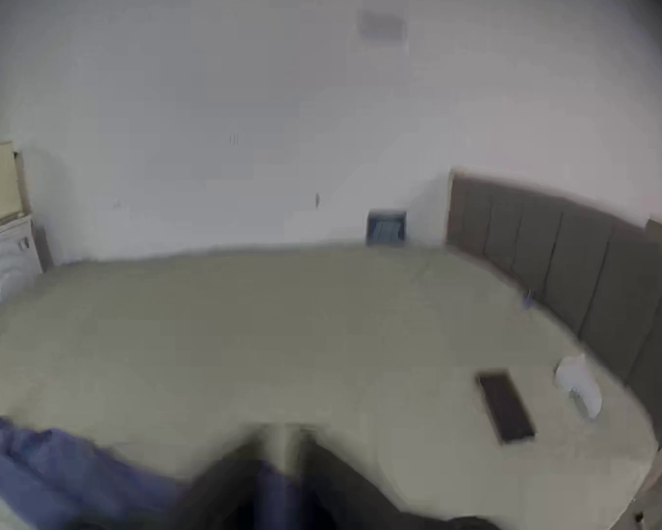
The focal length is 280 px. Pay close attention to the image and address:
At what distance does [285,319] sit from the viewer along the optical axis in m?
0.591

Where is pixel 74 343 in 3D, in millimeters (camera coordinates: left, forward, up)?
(596, 435, -164)

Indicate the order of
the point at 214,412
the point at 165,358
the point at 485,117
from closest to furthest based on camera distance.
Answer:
the point at 214,412 → the point at 165,358 → the point at 485,117

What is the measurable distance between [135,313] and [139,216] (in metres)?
0.747

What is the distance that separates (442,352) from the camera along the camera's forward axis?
484 mm

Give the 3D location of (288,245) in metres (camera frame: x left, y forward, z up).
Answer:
(0.185, 1.224, 0.087)

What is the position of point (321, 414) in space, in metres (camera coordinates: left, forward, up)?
(0.008, 0.353, -0.210)

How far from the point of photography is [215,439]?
0.963 feet

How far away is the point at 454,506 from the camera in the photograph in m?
0.217

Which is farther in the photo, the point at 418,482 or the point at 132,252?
the point at 132,252

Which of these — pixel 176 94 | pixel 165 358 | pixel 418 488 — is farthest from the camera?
pixel 176 94

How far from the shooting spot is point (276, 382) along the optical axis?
1.341 ft

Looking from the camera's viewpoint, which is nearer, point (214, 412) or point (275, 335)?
point (214, 412)

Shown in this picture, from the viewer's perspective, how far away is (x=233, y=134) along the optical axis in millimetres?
1049

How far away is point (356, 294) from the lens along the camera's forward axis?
2.350 ft

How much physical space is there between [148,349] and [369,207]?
3.326 feet

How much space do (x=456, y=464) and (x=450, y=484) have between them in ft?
0.103

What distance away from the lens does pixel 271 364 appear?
44.9 centimetres

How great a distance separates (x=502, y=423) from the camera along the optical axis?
0.322m

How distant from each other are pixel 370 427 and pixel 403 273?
0.574 metres

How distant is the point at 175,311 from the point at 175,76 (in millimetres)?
1060

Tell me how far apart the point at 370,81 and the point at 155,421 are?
4.316 ft

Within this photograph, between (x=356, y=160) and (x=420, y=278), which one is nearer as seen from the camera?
(x=420, y=278)
